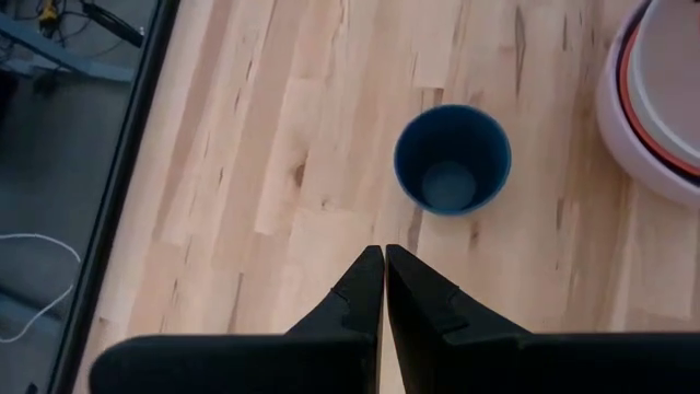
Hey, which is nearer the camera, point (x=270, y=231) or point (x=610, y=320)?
point (x=610, y=320)

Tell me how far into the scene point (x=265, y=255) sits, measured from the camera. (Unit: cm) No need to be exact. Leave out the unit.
38

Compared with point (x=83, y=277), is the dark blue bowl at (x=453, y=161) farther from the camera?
No

